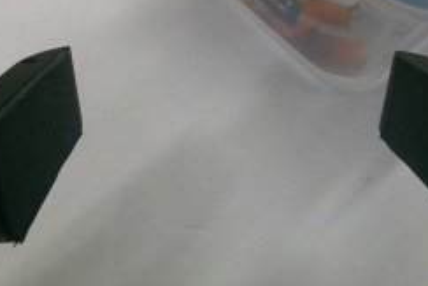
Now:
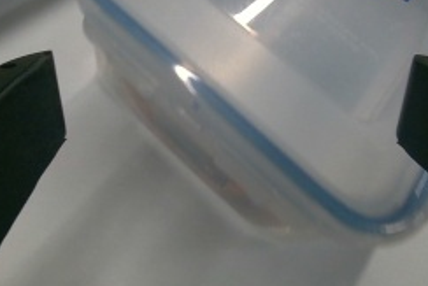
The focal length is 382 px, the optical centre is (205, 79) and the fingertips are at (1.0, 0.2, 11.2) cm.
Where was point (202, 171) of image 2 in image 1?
[277, 16]
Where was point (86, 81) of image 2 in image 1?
out of view
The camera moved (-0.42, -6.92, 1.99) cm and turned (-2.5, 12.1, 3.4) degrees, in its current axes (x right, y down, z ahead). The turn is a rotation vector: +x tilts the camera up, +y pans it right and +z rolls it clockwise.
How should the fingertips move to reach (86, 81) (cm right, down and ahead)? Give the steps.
Match in image 1: out of view, so can't triangulate
Estimated depth ≈ 16.7 cm
Right of the camera = (x − centre x) × depth / focal length = (86 − 205) × 16.7 / 382 = -5.2 cm
Down from the camera = (y − centre y) × depth / focal length = (81 − 79) × 16.7 / 382 = 0.1 cm
From the fingertips = (right, down, depth) − fingertips = (-5.2, 0.1, 16.7) − (1.0, 0.2, 11.2) = (-6.2, -0.1, 5.5) cm
Between the fingers? no
